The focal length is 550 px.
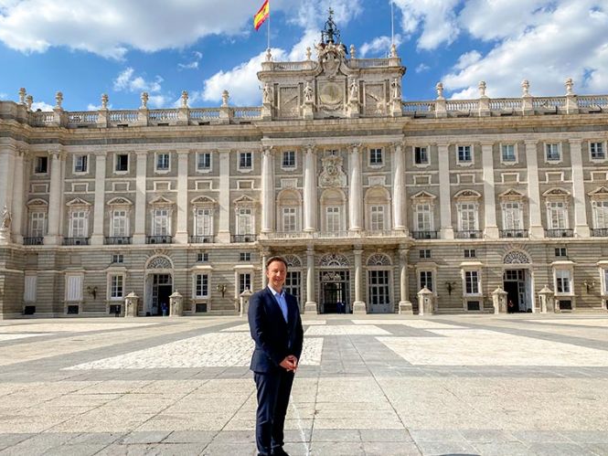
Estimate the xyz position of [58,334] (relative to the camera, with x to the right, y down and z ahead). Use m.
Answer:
(-8.80, 3.83, 19.65)

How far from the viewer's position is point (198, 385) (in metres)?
8.17

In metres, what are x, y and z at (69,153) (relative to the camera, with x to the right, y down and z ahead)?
(-18.54, -5.84, 43.33)

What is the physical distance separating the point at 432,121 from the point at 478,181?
5.69 m

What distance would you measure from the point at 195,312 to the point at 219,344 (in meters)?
27.0

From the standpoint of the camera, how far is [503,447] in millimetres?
4915

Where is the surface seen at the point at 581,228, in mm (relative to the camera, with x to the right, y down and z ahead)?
(20189, 65, 40249)

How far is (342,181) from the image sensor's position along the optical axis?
41.7 meters

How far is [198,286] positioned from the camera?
1635 inches

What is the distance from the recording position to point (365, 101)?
1677 inches

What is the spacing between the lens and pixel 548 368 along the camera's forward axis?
9547 millimetres

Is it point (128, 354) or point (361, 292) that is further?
point (361, 292)

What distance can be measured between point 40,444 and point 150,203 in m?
38.9

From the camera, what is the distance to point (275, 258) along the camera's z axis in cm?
499

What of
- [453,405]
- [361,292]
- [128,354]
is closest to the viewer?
[453,405]

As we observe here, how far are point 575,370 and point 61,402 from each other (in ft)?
26.3

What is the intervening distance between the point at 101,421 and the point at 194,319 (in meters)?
29.0

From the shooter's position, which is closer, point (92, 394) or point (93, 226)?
point (92, 394)

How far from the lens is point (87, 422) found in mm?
5862

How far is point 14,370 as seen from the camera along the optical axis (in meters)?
9.88

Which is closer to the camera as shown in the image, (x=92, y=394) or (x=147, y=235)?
(x=92, y=394)

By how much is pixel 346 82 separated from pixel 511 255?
59.0ft

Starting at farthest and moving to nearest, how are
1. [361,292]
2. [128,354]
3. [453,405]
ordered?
1. [361,292]
2. [128,354]
3. [453,405]
